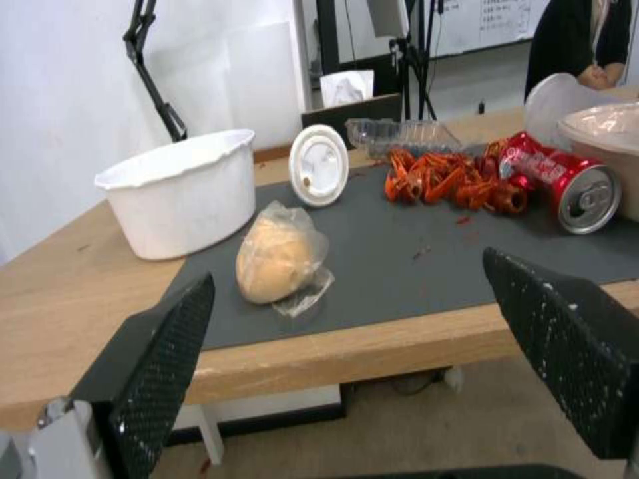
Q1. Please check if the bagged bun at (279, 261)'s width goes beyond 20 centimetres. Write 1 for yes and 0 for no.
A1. 0

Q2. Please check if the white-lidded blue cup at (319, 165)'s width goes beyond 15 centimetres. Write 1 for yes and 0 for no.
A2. 0

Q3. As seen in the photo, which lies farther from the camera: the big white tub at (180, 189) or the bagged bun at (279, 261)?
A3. My answer is the big white tub.

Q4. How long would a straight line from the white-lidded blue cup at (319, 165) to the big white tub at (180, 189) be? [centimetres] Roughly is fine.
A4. About 19 centimetres apart.

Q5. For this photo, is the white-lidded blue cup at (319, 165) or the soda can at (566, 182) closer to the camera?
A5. the soda can

